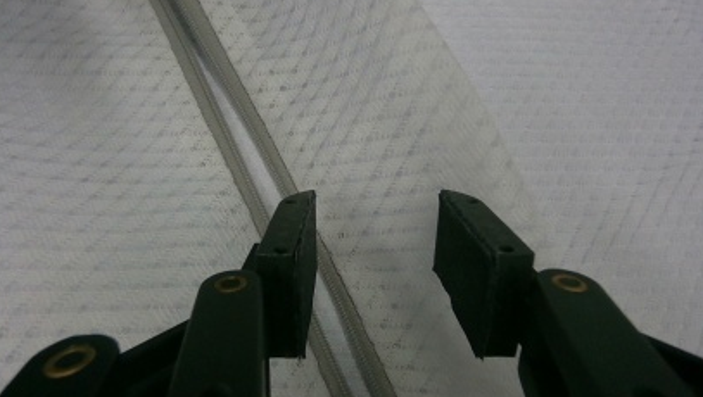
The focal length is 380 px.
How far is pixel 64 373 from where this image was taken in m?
0.051

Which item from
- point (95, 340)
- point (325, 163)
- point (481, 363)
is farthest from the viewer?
point (325, 163)

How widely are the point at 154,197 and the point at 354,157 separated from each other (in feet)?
0.215

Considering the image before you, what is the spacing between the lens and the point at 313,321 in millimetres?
111

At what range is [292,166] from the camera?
124 millimetres

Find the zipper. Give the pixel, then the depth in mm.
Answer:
(227, 137), 126 mm

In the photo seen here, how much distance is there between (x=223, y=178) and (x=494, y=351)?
9.2cm

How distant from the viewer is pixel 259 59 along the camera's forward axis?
0.134 m

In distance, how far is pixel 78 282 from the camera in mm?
108

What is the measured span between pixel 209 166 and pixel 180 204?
1.5cm

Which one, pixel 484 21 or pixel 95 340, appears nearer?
pixel 95 340

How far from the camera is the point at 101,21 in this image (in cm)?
13.4

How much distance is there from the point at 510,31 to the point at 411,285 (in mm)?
112

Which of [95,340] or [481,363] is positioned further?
[481,363]

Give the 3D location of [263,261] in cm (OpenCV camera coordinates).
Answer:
(-1.6, 1.2, 6.9)

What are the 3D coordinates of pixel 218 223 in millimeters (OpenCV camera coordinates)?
(-42, 8, 117)

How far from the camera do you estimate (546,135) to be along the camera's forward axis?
141 mm

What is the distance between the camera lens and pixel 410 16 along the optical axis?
5.80 inches
